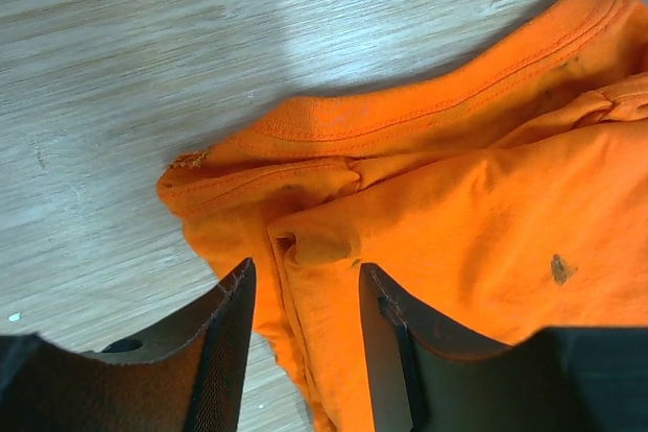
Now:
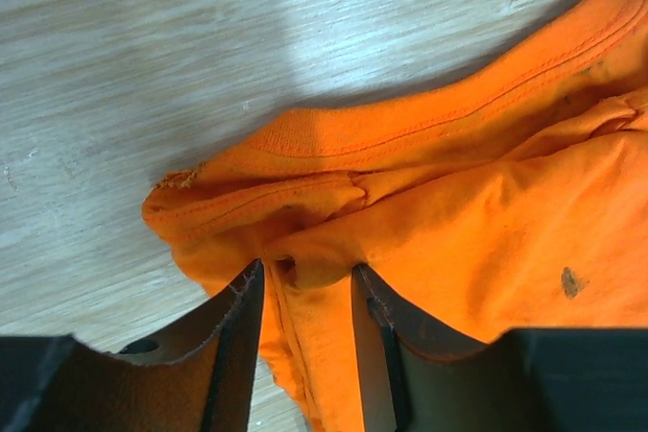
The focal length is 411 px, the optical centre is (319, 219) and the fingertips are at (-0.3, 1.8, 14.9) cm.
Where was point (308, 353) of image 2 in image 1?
[307, 329]
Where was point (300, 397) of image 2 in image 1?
[300, 379]
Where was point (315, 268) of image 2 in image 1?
[314, 245]
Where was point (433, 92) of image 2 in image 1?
[421, 84]
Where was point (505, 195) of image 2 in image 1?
[489, 179]
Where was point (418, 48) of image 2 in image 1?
[408, 44]
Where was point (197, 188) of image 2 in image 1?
[206, 168]
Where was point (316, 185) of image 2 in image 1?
[314, 167]
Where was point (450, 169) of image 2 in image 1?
[439, 156]
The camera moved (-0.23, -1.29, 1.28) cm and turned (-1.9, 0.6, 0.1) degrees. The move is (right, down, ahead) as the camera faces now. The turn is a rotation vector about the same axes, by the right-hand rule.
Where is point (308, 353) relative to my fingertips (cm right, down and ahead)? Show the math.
Match in image 1: (307, 329)
Lens distortion: small
With the camera's turn undone = (307, 329) rotated by (1.9, -0.6, -0.1) degrees = (303, 315)
Parallax in y = 315 - 353 = -38 px
Pixels from centre = 315 - 219 = 96 px
Depth = (focal length · move down - pixels from centre · move ahead) / parallax = (411 · (-1.29) - 96 · 1.28) / (-38) = (-530.19 - 122.88) / (-38) = -653.07 / (-38) = 17.2 cm
Right of the camera = (x - centre x) · depth / focal length = (308 - 319) · 17.2 / 411 = -0.5 cm
Down from the camera = (y - centre y) · depth / focal length = (353 - 219) · 17.2 / 411 = 5.6 cm
From the fingertips = (right, down, depth) - fingertips = (-0.5, 5.6, 17.2) - (-0.3, 1.8, 14.9) = (-0.2, 3.8, 2.3) cm
Would closing now pinch that exact spot? no
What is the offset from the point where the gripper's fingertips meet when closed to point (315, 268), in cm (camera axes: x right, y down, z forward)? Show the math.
Match in image 1: (314, 245)
Lens distortion: small
With the camera's turn undone = (314, 245) rotated by (1.9, -0.6, -0.1) degrees = (310, 231)
Parallax in y = 231 - 268 = -37 px
Pixels from centre = 231 - 219 = 12 px
Depth = (focal length · move down - pixels from centre · move ahead) / parallax = (411 · (-1.29) - 12 · 1.28) / (-37) = (-530.19 - 15.36) / (-37) = -545.55 / (-37) = 14.7 cm
Right of the camera = (x - centre x) · depth / focal length = (315 - 319) · 14.7 / 411 = -0.1 cm
Down from the camera = (y - centre y) · depth / focal length = (268 - 219) · 14.7 / 411 = 1.8 cm
From the fingertips = (right, down, depth) - fingertips = (-0.1, 1.8, 14.7) - (-0.3, 1.8, 14.9) = (0.2, 0.0, -0.2) cm
Would closing now pinch that exact spot? yes
